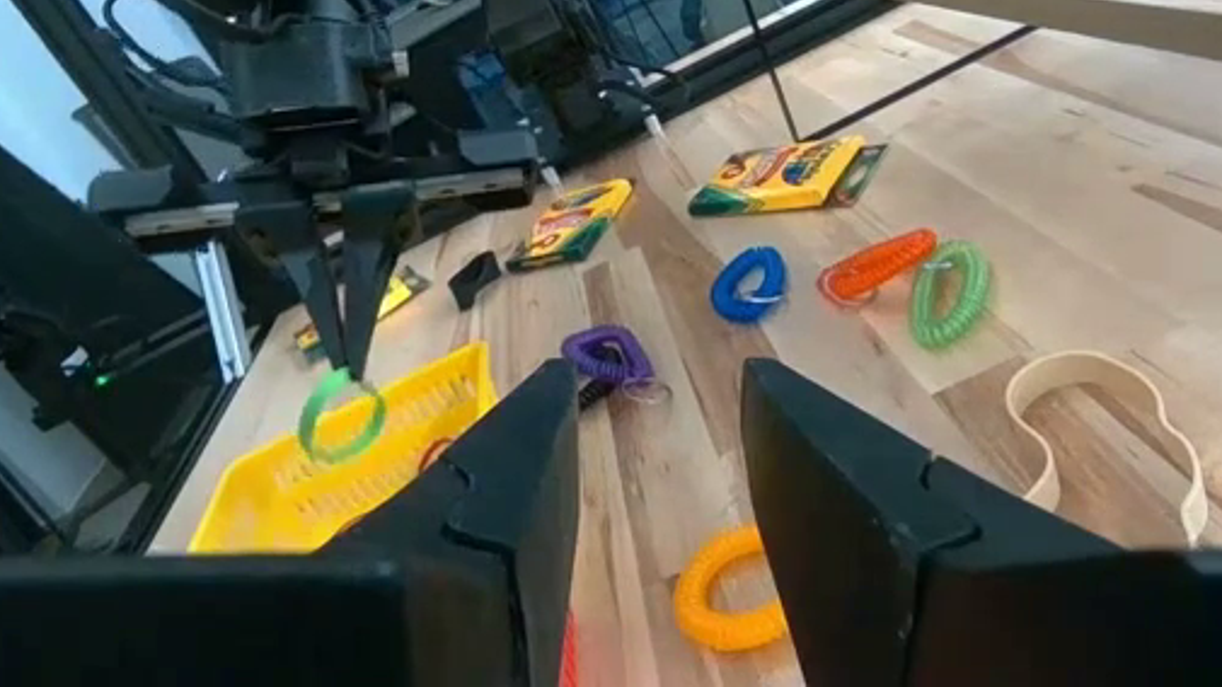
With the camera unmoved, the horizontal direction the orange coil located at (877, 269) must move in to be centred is left.
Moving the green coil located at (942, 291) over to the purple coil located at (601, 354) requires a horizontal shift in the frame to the left.
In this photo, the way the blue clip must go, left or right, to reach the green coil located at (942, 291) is right.
